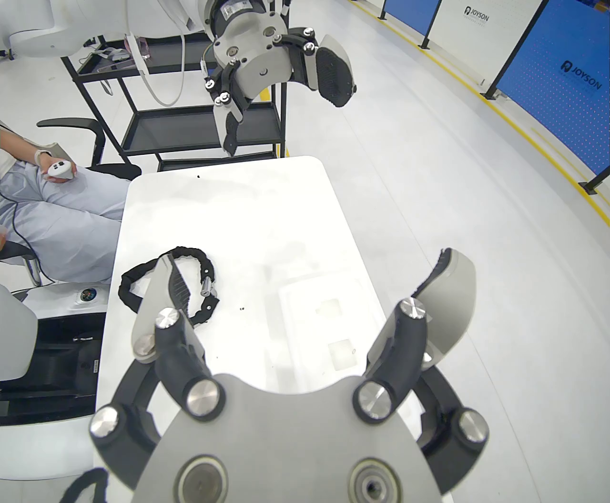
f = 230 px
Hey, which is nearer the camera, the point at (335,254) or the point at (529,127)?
point at (335,254)
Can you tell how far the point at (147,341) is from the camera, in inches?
3.2
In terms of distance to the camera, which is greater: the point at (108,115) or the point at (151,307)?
point at (108,115)
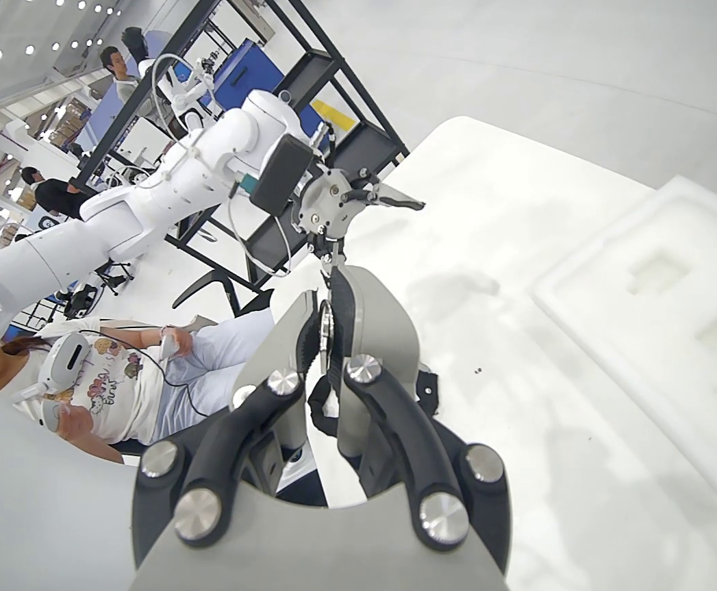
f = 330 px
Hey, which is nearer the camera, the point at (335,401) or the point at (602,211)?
point at (602,211)
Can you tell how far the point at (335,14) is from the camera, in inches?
153.6
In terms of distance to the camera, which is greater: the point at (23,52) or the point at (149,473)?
point at (23,52)
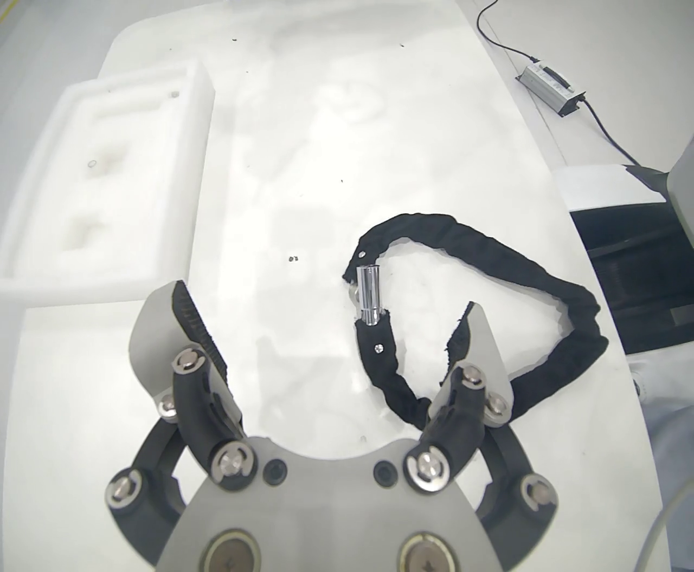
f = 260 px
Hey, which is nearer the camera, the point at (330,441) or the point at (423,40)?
point at (330,441)
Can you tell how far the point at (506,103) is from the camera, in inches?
12.0
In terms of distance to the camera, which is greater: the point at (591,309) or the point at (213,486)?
point at (591,309)
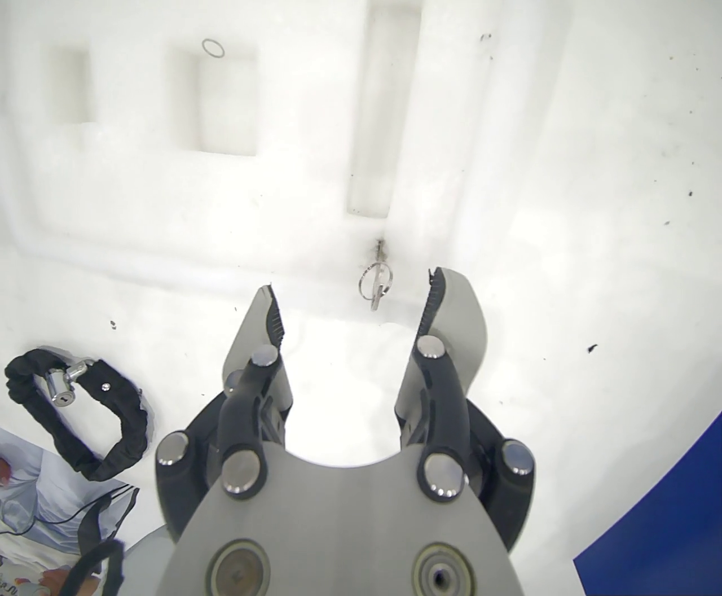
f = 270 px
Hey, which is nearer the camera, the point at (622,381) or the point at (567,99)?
point at (567,99)
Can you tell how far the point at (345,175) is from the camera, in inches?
5.3
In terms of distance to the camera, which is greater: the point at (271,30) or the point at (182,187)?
point at (182,187)
